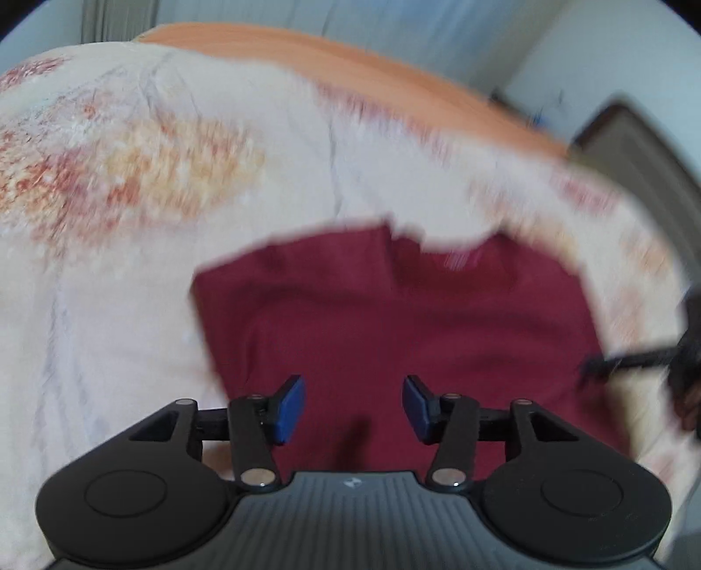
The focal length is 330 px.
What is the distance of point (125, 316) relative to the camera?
146 millimetres

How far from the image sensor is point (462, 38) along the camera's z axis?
1631mm

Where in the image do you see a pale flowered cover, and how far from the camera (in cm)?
[132,176], 17.4 cm

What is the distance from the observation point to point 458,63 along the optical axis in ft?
5.993

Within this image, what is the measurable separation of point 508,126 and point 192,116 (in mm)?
1290

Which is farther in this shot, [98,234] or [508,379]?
[508,379]

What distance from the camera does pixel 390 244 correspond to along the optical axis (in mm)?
252

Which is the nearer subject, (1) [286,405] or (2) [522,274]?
(1) [286,405]

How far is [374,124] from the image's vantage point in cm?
31.9

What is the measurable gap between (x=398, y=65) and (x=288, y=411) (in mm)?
1214

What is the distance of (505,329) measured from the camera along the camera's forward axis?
0.268m

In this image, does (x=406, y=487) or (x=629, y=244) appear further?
(x=629, y=244)

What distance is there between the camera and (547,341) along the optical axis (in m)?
0.286

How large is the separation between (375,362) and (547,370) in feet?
0.605

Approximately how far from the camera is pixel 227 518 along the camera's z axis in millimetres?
48

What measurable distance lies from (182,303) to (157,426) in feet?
0.338

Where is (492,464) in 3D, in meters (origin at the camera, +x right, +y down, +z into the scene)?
(0.094, 0.110, 0.187)

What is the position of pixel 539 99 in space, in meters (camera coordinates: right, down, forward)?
(1.320, -1.432, 1.726)

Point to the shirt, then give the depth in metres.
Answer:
(394, 320), 0.223 metres
